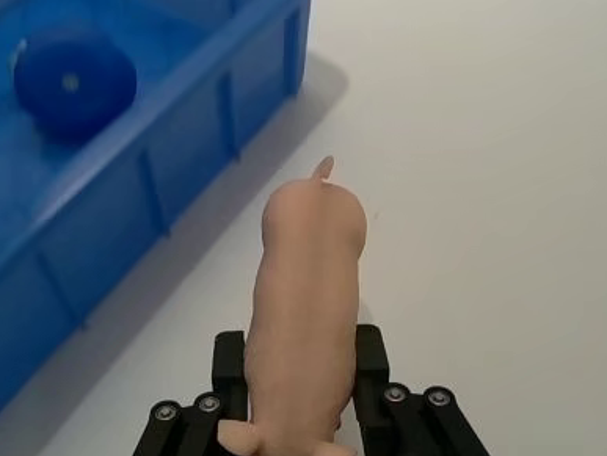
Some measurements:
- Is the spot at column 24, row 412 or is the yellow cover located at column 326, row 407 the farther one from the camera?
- I don't see the yellow cover anywhere in the frame.
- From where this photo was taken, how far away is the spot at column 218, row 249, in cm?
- Approx. 24.2 cm
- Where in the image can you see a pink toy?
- column 312, row 265
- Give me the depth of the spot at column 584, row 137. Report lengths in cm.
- Approx. 28.8 cm
